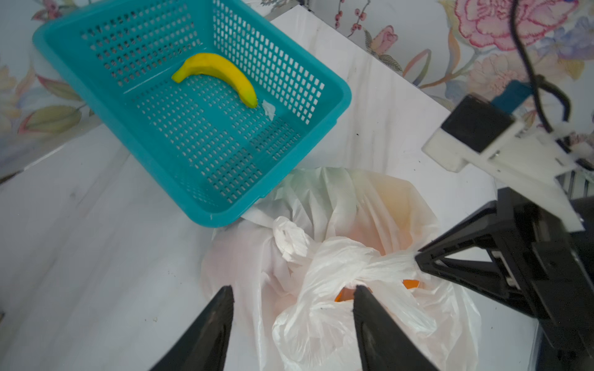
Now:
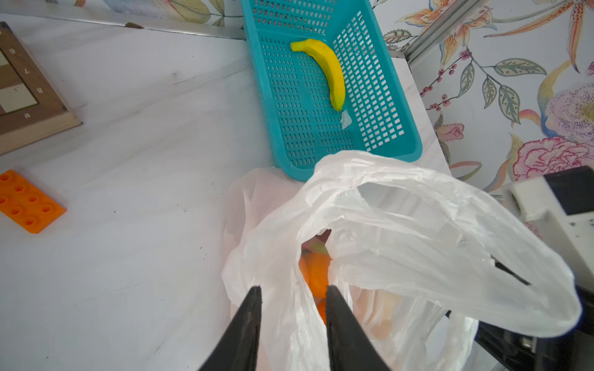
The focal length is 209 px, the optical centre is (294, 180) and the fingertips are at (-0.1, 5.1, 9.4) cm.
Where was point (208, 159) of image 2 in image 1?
[152, 252]
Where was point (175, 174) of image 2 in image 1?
[127, 291]
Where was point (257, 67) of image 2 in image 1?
[129, 147]
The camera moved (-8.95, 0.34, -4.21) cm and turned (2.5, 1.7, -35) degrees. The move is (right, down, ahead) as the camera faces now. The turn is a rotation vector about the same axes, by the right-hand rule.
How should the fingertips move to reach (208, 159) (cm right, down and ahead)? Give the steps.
Match in image 1: (152, 252)
Lens distortion: small
With the camera's turn undone = (152, 252) rotated by (-2.5, -1.7, 35) degrees = (123, 164)
Parallax in x = 123 − 208 = -85 px
Pixels from centre = 123 − 294 = -171 px
Depth = (focal length × move right − pixels from centre × move ahead) / parallax = (209 × (-8.95) − (-171) × (-4.21)) / (-85) = (-1870.55 − 719.91) / (-85) = -2590.46 / (-85) = 30.5 cm
Right of the camera ≈ -12.5 cm
Down from the camera ≈ -2.9 cm
From the fingertips = (right, down, depth) − fingertips = (-12.5, -2.9, 30.5) − (-0.1, 5.1, 9.4) = (-12.4, -8.0, 21.1) cm
If I closed now, would that point be between the fingertips? no
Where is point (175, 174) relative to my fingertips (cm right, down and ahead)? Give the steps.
Match in image 1: (127, 291)
Lens distortion: small
With the camera's turn undone = (127, 291) rotated by (-2.5, -1.7, 35) degrees = (77, 182)
Parallax in x = 77 − 175 = -98 px
Pixels from centre = 77 − 294 = -217 px
Depth = (focal length × move right − pixels from centre × move ahead) / parallax = (209 × (-8.95) − (-217) × (-4.21)) / (-98) = (-1870.55 − 913.57) / (-98) = -2784.12 / (-98) = 28.4 cm
Right of the camera = (x − centre x) × depth / focal length = (175 − 294) × 28.4 / 209 = -16.2 cm
Down from the camera = (y − centre y) × depth / focal length = (174 − 180) × 28.4 / 209 = -0.8 cm
From the fingertips = (right, down, depth) − fingertips = (-16.2, -0.8, 28.4) − (-0.1, 5.1, 9.4) = (-16.1, -5.9, 19.0) cm
If I closed now, would that point be between the fingertips? no
